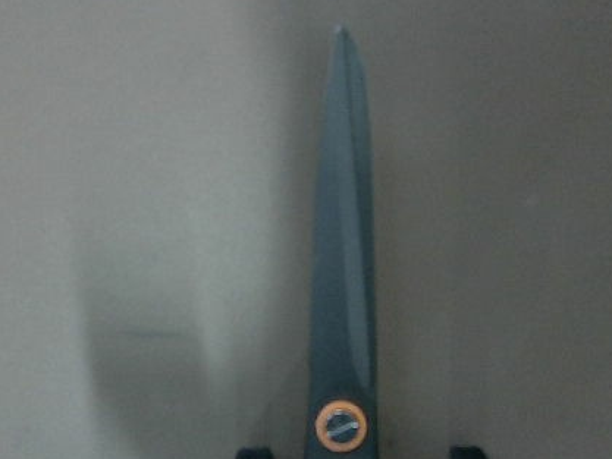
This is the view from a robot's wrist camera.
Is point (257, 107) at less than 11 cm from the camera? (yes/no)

no

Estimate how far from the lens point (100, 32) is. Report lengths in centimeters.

roughly 14.5 cm

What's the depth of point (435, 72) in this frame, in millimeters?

roughly 143 mm

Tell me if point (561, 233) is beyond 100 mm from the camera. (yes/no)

yes

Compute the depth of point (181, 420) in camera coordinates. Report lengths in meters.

roughly 0.152 m

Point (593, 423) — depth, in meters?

roughly 0.149 m

